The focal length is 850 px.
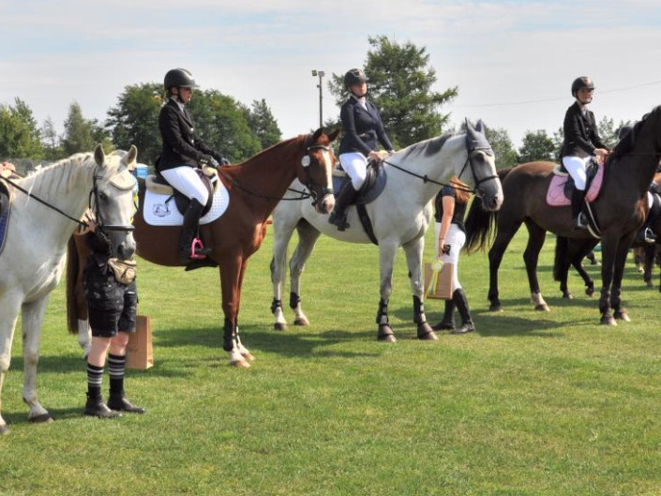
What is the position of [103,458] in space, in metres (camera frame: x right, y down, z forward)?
(-1.64, 1.52, 6.13)

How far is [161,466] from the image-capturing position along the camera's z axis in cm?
596

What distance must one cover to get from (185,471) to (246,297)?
8985 millimetres

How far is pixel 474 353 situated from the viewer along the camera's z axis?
9.96 meters

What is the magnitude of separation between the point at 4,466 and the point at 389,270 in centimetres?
596

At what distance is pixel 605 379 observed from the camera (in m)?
8.59

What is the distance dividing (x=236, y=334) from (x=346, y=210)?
98.7 inches

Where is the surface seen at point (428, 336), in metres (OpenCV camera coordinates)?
(1.24, 1.12, 10.83)

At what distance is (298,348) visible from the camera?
408 inches

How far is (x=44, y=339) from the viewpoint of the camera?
10.6 metres

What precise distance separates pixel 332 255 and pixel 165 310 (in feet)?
32.5

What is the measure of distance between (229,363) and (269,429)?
2.62 meters

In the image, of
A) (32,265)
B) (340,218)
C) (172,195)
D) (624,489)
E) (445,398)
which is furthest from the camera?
(340,218)

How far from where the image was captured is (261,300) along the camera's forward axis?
14485mm

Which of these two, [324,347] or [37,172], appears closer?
[37,172]

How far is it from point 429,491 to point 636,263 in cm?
1520

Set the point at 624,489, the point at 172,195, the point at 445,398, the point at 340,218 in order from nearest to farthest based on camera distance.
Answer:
the point at 624,489, the point at 445,398, the point at 172,195, the point at 340,218

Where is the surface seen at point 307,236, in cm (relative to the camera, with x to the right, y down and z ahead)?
(-33, -17, 1242)

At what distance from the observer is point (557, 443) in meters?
6.46

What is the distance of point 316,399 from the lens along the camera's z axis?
776cm

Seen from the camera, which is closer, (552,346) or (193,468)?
(193,468)

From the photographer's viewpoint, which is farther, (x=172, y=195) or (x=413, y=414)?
(x=172, y=195)

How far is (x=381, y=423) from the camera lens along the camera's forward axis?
7.02 meters
